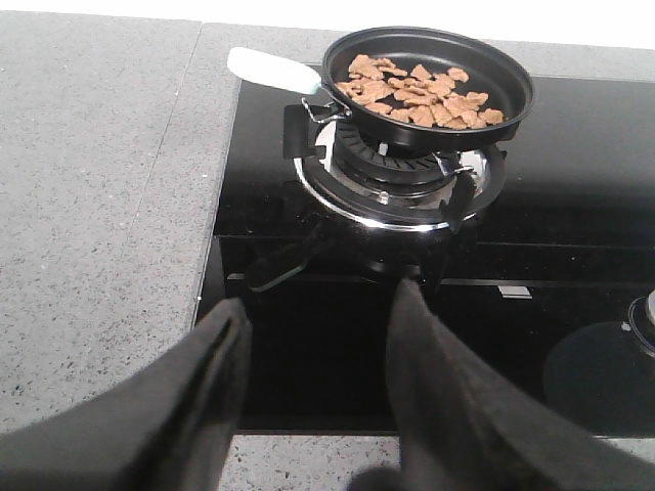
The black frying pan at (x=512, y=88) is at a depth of 40.8 centimeters.
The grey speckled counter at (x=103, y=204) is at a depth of 39.4 centimeters.
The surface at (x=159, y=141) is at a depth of 45.5 centimeters.
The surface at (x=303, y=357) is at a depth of 30.8 centimeters.
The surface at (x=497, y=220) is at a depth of 40.7 centimeters.
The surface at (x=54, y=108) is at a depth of 48.1 centimeters.
